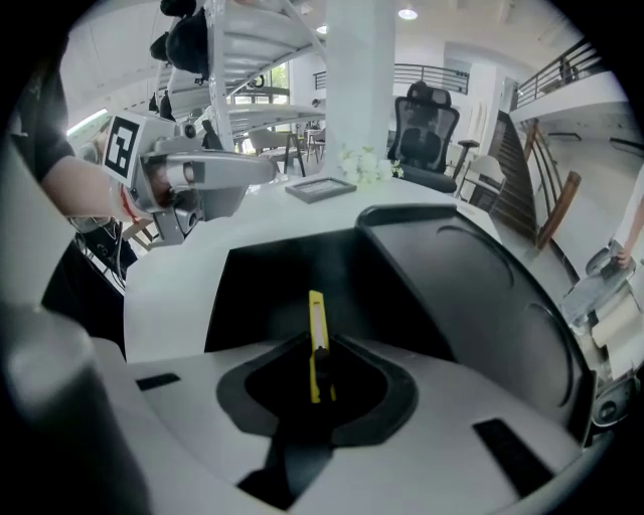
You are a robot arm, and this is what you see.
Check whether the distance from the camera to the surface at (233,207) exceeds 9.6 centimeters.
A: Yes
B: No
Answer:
A
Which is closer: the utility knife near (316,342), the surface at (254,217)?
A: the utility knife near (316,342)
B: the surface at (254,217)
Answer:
A
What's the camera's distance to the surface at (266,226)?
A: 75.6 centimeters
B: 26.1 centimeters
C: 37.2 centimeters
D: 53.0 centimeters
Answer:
B
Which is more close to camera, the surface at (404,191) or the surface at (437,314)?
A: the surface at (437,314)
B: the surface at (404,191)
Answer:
A
